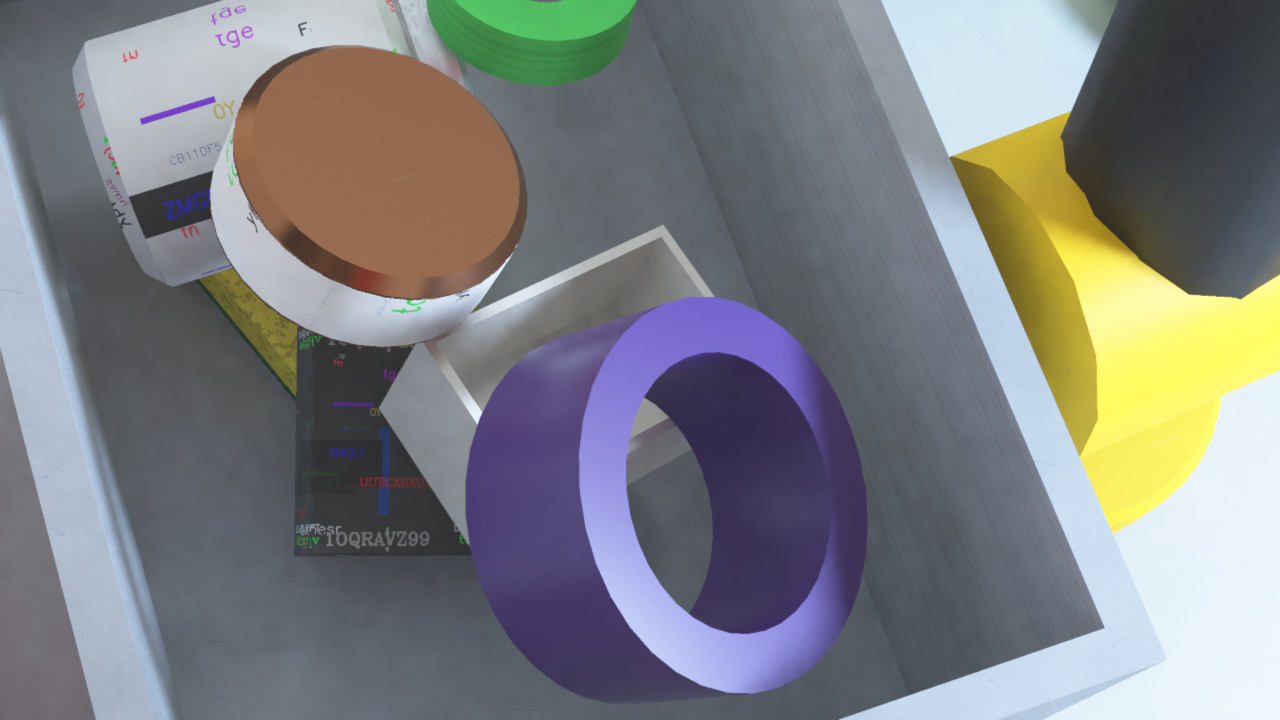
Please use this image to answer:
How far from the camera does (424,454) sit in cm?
56.2

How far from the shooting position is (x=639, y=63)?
710 millimetres

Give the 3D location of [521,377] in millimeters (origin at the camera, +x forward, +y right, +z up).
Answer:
(502, -32, -5)

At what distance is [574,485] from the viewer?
46.1cm

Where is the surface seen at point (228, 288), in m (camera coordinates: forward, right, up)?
(0.619, -0.138, 0.024)

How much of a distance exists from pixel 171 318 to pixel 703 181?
0.660 feet

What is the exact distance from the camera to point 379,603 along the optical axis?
0.624 meters

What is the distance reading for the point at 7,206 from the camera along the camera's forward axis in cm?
47.8

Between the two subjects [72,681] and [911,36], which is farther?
[911,36]

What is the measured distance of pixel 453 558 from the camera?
63.3 centimetres

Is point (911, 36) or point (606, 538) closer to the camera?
point (606, 538)

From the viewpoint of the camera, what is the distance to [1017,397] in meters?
0.500

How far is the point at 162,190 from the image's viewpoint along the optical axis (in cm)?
55.1

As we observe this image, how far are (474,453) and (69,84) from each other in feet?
0.891

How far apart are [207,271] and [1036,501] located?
265 mm

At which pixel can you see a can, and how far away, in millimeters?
[367,196], 501 millimeters

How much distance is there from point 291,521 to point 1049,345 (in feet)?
0.857

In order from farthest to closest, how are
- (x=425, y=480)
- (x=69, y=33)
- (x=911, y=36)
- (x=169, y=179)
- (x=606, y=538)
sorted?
1. (x=911, y=36)
2. (x=69, y=33)
3. (x=425, y=480)
4. (x=169, y=179)
5. (x=606, y=538)
